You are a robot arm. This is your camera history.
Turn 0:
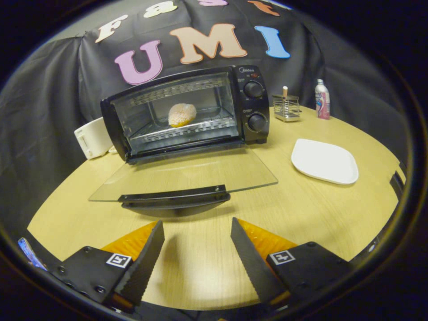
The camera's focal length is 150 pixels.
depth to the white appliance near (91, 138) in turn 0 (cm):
42.0
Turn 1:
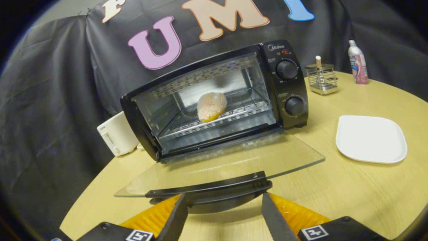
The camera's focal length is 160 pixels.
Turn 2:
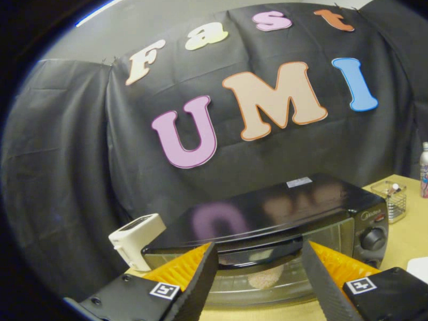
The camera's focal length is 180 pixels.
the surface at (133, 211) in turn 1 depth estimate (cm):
21.9
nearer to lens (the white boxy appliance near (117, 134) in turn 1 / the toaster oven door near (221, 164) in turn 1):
toaster oven door
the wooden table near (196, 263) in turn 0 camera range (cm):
11.6
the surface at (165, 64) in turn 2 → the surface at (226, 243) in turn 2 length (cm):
92.3
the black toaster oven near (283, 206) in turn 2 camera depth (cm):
21.6
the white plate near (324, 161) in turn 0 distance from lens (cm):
22.2
